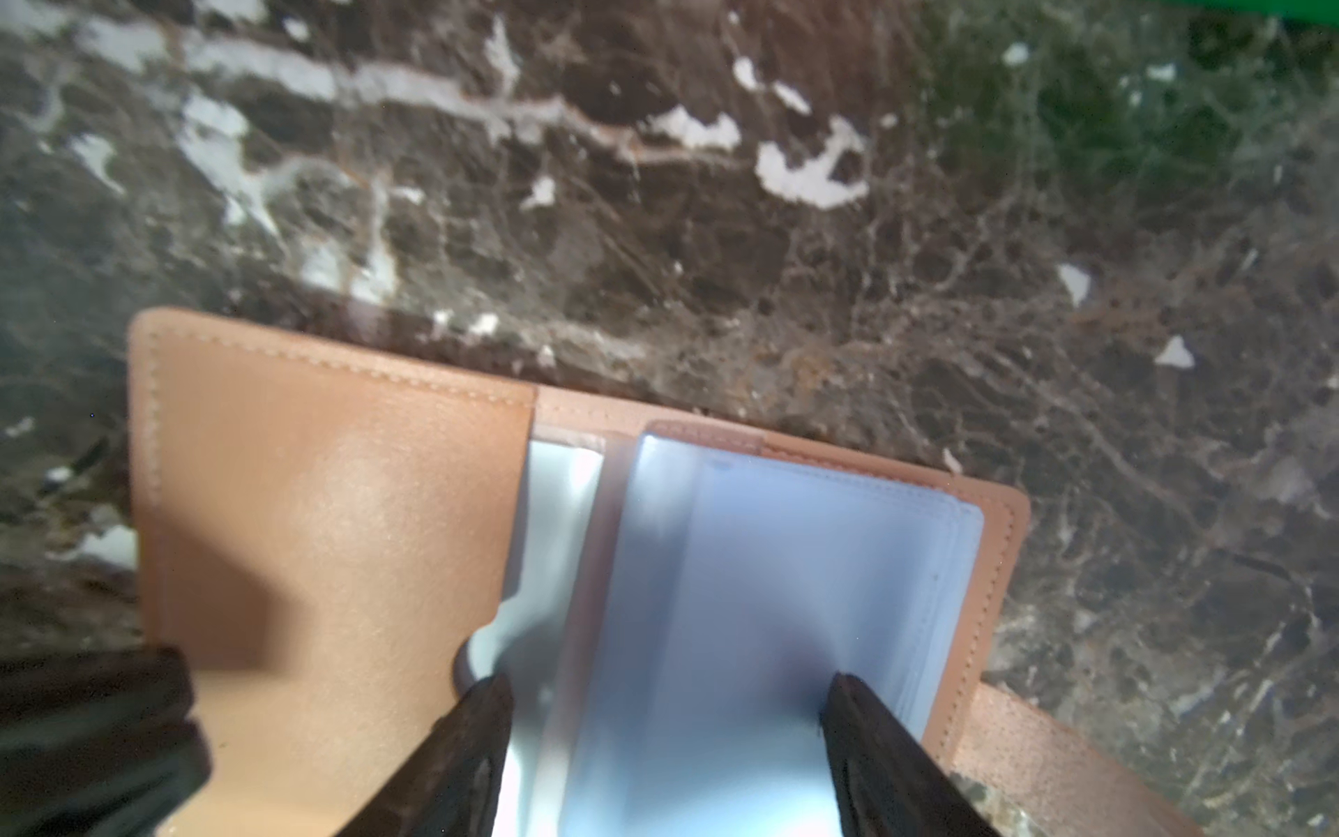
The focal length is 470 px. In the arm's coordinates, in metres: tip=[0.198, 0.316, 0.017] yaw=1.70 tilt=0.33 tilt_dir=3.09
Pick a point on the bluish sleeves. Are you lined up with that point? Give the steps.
Bluish sleeves: at (783, 566)
Spot straight below the gripper: (665, 692)
Offset right in the image ~ 0.023 m
Offset up in the image ~ 0.025 m
Image right, in the arm's axes = (cos(yaw), sin(yaw)) = (cos(1.70), sin(1.70)) = (-0.129, 0.992)
Image up, in the arm's axes = (-sin(yaw), cos(yaw)) = (-0.992, -0.129)
Move = offset right * image right + offset up * image up = 0.023 * (-0.129, 0.992) + 0.025 * (-0.992, -0.129) = (-0.028, 0.020) m
Target = tip + move = (0.198, 0.316) + (-0.028, 0.020) = (0.170, 0.336) m
Distance to move = sqrt((-0.028)**2 + 0.020**2) = 0.034 m
Lined up (within 0.02 m)? 0.034 >= 0.02, so no
